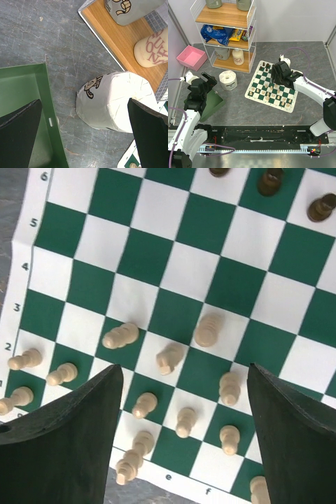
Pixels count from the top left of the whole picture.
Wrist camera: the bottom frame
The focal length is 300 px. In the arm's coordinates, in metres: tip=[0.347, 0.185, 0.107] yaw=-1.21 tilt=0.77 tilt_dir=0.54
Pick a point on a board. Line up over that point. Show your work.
Board: pixel (330, 318)
Going straight down, the gripper lands at: (205, 344)
Gap right in the picture ≈ 0.092 m
Gap up in the picture ≈ 0.020 m
Picture right, in the arm's axes = (cos(yaw), sin(yaw)) = (cos(-1.21), sin(-1.21)) = (0.353, -0.936)
Picture up, in the arm's axes = (-sin(yaw), cos(yaw)) = (0.936, 0.353)
Move = gap right · picture right + gap up · picture up = 0.092 · (0.353, -0.936) + 0.020 · (0.936, 0.353) = (0.051, -0.079) m
New position = tip + move = (0.347, 0.185) + (0.051, -0.079) = (0.398, 0.106) m
Distance to move = √(0.051² + (-0.079)²) = 0.094 m
Lined up already (within 0.02 m)? 0.094 ≥ 0.02, so no
